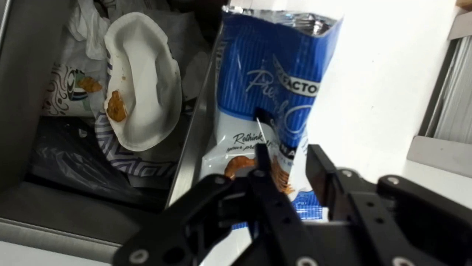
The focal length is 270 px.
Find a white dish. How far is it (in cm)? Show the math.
Position in the image: (143, 67)
Edges: (109, 81), (181, 82)
Size in the image = √((181 - 109)² + (82 - 81)²) = 72 px
Actual size ≈ 9.5 cm
Depth = focal length · actual size / size in the image = 270 · 9.5 / 72 = 35.6 cm
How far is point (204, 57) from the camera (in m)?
0.413
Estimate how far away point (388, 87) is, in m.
0.244
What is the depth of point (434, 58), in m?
0.246
